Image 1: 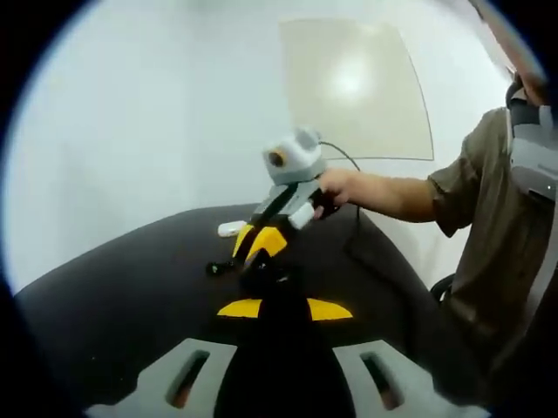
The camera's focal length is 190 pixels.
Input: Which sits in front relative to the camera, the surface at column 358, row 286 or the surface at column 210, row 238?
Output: surface at column 358, row 286
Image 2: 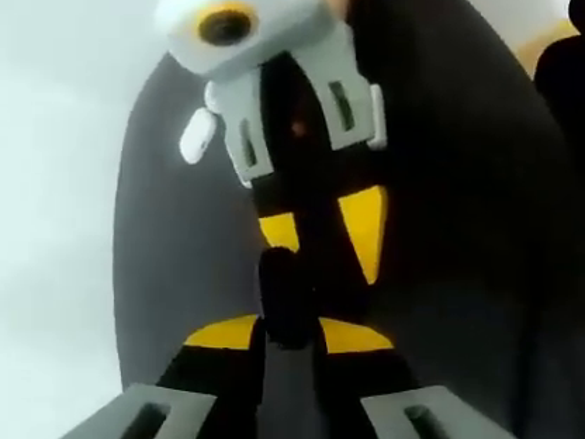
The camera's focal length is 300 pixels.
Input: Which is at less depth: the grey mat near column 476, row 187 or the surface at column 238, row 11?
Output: surface at column 238, row 11
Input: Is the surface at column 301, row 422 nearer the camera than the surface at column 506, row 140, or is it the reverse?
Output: surface at column 506, row 140
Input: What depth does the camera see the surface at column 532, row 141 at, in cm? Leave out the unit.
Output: 10.3
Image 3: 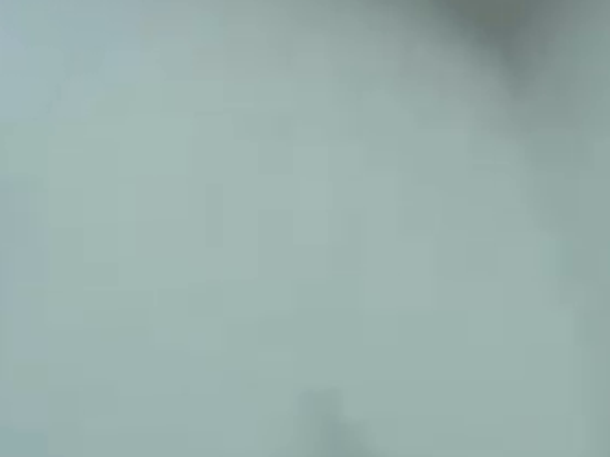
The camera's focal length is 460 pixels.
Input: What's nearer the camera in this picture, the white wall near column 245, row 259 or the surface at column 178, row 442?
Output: surface at column 178, row 442
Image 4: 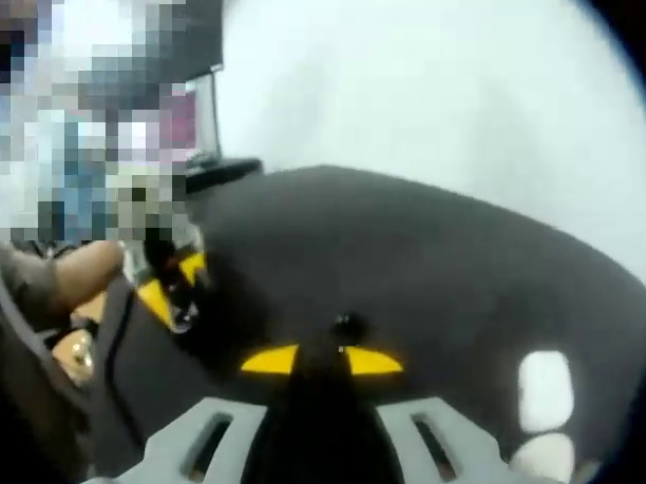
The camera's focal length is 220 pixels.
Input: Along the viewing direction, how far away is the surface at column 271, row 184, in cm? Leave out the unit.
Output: 60.6
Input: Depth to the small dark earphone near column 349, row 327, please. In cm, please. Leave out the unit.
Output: 15.0
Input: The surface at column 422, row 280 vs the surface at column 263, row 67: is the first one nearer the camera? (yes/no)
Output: Yes
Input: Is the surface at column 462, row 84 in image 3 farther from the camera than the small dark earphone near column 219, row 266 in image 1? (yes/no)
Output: Yes
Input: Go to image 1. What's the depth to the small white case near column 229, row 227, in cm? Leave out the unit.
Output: 32.8
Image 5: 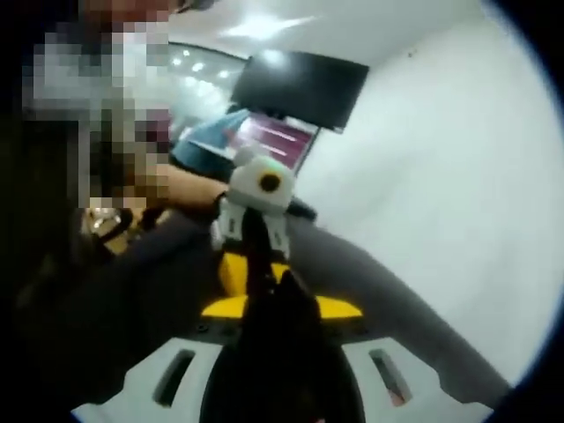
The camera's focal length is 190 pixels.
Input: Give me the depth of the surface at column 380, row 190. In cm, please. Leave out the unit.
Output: 89.5
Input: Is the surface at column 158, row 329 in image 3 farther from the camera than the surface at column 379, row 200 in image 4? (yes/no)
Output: Yes
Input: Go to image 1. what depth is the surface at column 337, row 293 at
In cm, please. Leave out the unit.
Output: 14.8
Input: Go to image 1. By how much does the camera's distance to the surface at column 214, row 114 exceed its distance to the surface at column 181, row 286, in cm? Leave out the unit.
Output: 48.7
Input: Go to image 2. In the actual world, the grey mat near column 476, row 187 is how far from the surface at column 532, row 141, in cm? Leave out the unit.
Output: 3.8
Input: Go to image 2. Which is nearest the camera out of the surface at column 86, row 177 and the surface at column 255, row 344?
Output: surface at column 255, row 344
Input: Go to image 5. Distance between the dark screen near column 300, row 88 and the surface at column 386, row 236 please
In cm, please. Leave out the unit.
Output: 77.4
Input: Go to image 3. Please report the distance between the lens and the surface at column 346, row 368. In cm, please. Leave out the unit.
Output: 63.6
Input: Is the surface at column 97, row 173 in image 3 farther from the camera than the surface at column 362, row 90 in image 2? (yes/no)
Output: Yes
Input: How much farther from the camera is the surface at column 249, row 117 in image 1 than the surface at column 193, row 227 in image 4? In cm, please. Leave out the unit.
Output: 43.8
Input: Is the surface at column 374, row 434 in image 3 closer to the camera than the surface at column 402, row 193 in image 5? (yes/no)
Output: Yes
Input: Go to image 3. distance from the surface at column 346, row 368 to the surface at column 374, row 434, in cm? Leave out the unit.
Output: 10.2
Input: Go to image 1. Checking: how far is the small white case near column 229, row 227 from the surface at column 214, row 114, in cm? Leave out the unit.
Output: 58.6
